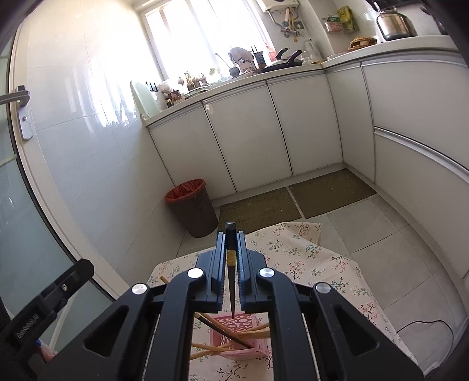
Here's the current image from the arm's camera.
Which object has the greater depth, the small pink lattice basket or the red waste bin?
the red waste bin
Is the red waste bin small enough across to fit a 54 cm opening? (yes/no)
yes
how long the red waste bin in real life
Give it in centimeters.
36.3 cm
